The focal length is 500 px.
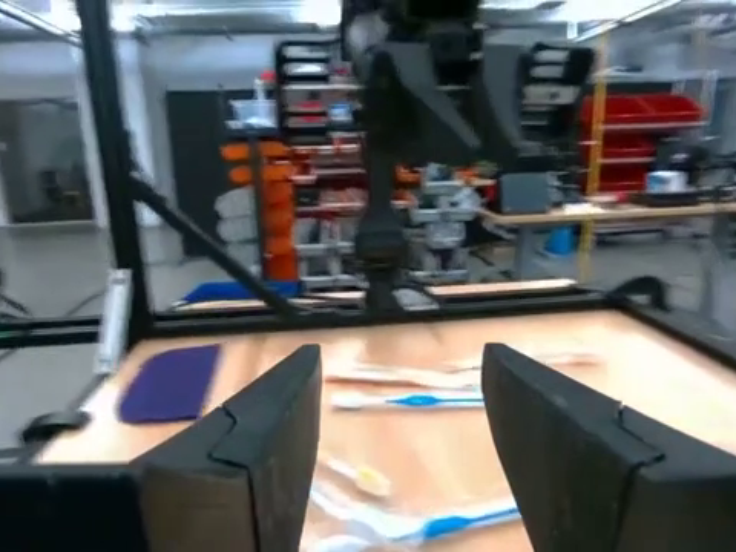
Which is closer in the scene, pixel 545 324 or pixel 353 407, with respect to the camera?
pixel 353 407

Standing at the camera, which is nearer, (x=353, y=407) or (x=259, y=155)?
(x=353, y=407)

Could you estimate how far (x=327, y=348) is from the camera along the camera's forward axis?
2.163 feet

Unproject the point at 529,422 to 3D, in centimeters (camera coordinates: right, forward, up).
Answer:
(2.7, 8.3, -2.4)

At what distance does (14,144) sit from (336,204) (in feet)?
14.555

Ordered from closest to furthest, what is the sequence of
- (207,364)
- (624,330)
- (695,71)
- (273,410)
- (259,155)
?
(273,410)
(207,364)
(624,330)
(259,155)
(695,71)

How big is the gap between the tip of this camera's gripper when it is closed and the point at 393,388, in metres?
0.454

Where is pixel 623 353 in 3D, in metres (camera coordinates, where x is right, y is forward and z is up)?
(0.315, 0.620, -0.096)

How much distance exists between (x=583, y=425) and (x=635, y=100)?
556.8cm

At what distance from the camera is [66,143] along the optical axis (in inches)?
196.88

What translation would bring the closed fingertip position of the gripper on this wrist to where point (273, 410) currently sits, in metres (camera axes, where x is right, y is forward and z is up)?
(-0.021, -0.037, -0.001)

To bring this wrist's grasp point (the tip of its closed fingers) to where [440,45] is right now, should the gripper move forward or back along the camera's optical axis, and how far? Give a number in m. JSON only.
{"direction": "forward", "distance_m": 0.162}

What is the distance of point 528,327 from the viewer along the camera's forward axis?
2.353 ft

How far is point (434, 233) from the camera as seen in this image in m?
2.354

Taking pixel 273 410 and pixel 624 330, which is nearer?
pixel 273 410

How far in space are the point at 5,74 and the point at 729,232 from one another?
616.5 centimetres

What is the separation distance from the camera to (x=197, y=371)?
59.9cm

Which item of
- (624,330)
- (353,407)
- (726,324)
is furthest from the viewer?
(726,324)

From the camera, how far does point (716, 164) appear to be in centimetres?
294.3

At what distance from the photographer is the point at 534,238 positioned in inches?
107.91

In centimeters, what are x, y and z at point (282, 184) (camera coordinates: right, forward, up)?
(-42.9, 247.6, 45.7)

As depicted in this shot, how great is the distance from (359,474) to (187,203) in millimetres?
4493

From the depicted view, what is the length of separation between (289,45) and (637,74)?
18.799ft

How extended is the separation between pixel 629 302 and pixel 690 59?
5.392 m

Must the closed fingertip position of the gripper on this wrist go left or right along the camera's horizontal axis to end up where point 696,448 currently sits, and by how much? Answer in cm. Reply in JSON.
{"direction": "right", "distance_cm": 3.4}

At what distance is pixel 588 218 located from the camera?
2304 mm

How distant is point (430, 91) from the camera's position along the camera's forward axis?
0.241 meters
